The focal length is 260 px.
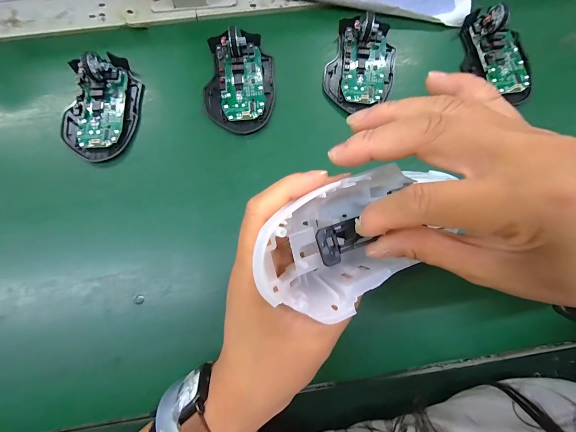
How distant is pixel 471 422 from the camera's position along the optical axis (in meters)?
0.172

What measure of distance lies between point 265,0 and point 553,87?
0.395 metres

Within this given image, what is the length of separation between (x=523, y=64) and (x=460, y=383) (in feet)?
1.101

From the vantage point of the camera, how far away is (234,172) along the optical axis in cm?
27.0

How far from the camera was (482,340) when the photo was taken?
257 mm

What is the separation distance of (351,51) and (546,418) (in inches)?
12.97

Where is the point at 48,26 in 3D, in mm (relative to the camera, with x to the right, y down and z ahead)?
(-270, -214, 294)

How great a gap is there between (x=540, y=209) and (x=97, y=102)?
34.9 cm

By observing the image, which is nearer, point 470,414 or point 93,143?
point 470,414

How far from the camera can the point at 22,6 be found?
30.0 centimetres

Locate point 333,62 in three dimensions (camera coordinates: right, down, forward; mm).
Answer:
(50, -170, 288)

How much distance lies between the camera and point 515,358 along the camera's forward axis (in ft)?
0.771

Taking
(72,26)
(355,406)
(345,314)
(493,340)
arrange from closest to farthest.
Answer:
1. (345,314)
2. (355,406)
3. (493,340)
4. (72,26)

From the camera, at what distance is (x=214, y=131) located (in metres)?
0.275

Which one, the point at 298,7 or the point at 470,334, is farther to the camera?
the point at 298,7

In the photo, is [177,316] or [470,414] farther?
[177,316]

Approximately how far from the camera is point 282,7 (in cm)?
30.7

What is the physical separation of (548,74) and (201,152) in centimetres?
45.8

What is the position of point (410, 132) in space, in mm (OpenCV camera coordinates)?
(51, -35, 109)

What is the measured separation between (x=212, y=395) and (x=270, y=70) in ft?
0.981

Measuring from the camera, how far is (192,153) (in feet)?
0.889

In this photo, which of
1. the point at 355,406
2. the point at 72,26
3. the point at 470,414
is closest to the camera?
the point at 470,414

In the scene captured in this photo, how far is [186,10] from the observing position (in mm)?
300
